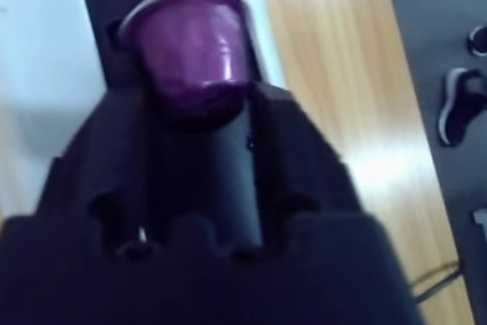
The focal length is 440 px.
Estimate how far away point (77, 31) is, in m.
0.12
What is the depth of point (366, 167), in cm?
43.4
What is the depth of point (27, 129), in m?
0.12
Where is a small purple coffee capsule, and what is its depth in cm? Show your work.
Location: (194, 42)
Opposite edges: (141, 56), (246, 52)
Apparent size = √((246 − 141)² + (56 − 52)²) = 105 px
Physical size ≈ 2.9 cm
Depth = focal length × physical size / apparent size = 440 × 2.9 / 105 = 12.2 cm
